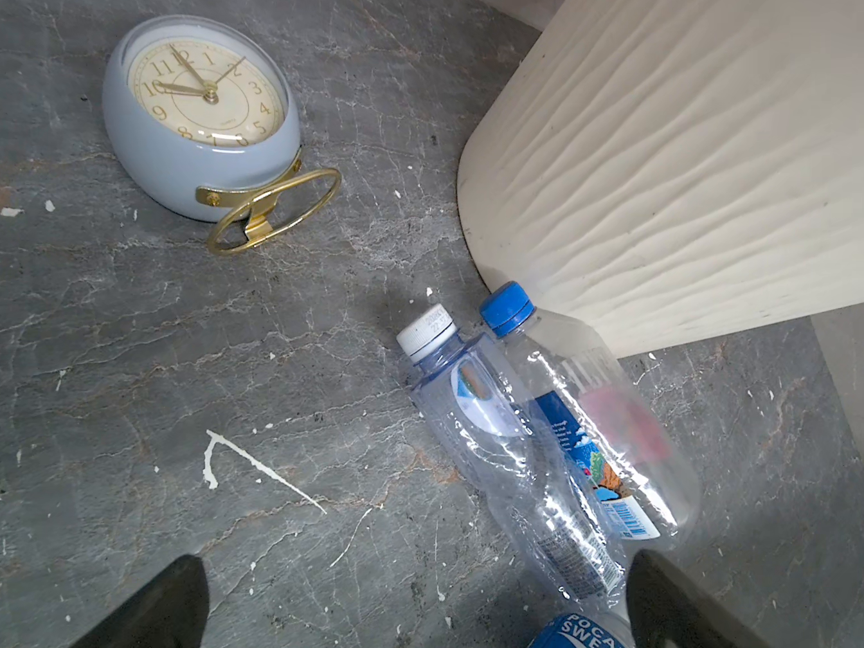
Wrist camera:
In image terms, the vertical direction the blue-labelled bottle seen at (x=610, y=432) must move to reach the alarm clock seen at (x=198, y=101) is up.
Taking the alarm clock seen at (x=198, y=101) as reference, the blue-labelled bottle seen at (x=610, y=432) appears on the right side in the photo.
